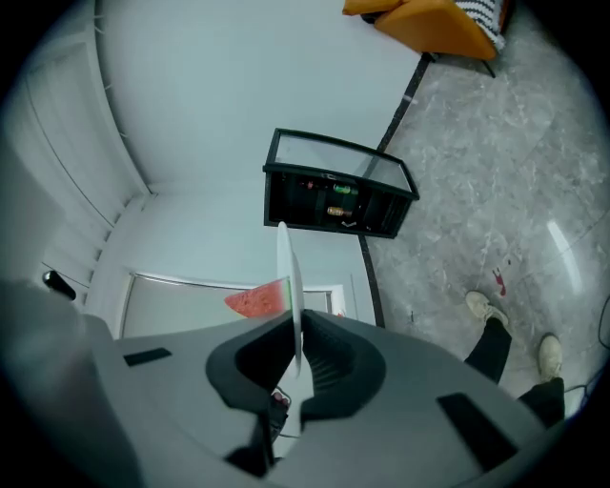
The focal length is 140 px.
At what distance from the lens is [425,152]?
2.478 ft

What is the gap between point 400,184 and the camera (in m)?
0.88

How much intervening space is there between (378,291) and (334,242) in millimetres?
652

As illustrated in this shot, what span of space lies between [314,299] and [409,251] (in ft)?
3.02

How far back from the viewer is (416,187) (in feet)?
2.87

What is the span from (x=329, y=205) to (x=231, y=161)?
3.442ft

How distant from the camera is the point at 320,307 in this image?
4.177 feet

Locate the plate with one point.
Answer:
(287,272)

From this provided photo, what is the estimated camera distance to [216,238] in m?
1.23

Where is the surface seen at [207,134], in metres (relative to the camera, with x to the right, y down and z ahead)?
(-0.845, -0.936, 0.941)

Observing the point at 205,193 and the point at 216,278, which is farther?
the point at 205,193

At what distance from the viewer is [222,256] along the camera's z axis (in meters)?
1.16

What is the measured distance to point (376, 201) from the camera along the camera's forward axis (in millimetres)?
1062

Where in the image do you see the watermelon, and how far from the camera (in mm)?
(258, 300), 125 mm

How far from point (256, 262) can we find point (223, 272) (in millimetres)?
293

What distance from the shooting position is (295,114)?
0.91m

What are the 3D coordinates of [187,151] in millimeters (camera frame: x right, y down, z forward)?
(-1131, -881, 1025)

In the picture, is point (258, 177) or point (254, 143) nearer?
point (254, 143)

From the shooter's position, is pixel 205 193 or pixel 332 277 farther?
pixel 205 193
